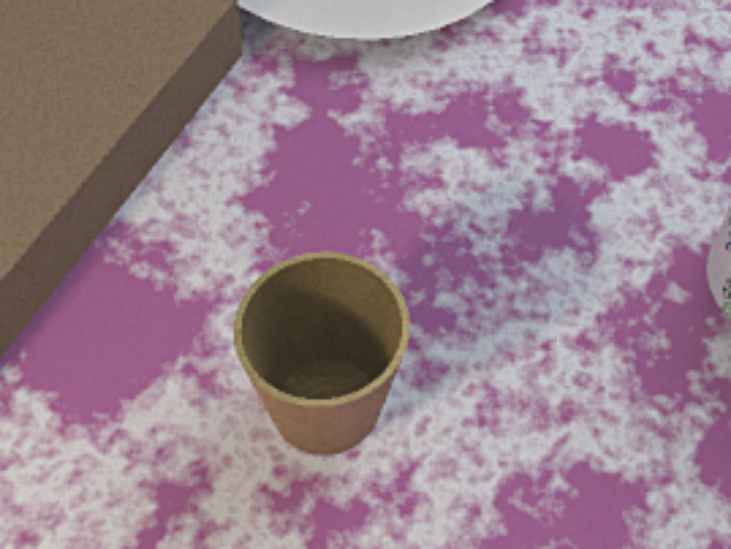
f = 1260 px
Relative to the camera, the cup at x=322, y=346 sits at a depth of 606 millimetres.
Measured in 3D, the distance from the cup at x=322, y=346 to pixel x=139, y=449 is 90 millimetres.
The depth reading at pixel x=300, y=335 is 593 millimetres.
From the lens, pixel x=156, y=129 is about 652 millimetres away.
